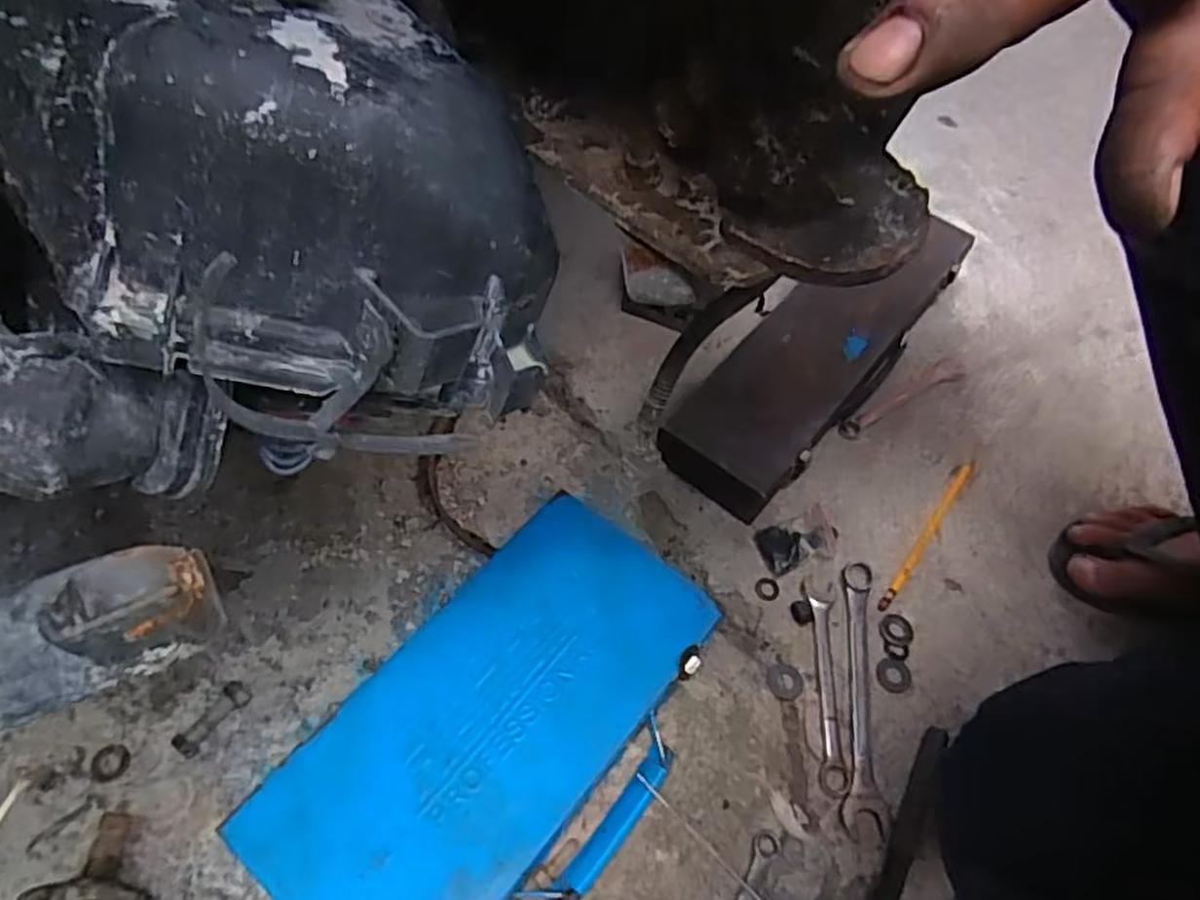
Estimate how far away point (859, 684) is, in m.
0.56
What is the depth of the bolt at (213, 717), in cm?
49.7
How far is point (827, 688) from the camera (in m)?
0.56
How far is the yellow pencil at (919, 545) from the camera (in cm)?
64.5
